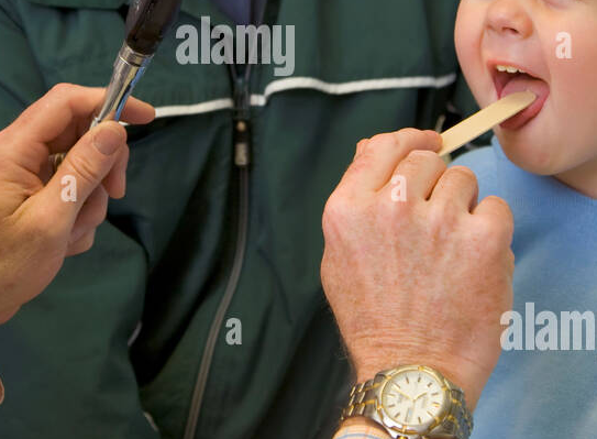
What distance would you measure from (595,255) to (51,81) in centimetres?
57

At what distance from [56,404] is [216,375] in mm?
168

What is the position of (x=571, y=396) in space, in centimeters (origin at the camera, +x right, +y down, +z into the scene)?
(22, 14, 99)

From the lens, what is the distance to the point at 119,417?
1175 millimetres

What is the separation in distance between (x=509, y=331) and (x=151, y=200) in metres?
0.39

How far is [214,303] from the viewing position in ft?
4.07

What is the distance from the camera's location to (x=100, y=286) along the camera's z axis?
46.6 inches

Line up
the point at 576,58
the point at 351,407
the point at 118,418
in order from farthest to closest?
the point at 118,418 > the point at 576,58 > the point at 351,407

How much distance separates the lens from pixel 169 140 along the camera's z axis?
1202 millimetres

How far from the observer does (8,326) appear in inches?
46.3

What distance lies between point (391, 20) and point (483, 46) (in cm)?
30

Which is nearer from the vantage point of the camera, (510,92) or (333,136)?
(510,92)

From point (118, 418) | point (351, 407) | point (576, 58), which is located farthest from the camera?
point (118, 418)

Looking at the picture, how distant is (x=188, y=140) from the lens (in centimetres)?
120

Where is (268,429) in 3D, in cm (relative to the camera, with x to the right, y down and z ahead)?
(-3, 22, 130)

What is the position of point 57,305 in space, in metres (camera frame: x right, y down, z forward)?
(-0.23, 0.08, 1.18)

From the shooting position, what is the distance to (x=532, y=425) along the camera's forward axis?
1001 mm

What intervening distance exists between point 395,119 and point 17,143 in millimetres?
451

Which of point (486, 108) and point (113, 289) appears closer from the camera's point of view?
point (486, 108)

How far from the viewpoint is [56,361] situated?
3.83 feet

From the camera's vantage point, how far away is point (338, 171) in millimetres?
1249

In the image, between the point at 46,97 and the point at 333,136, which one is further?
the point at 333,136

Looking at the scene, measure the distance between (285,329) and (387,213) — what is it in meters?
0.46
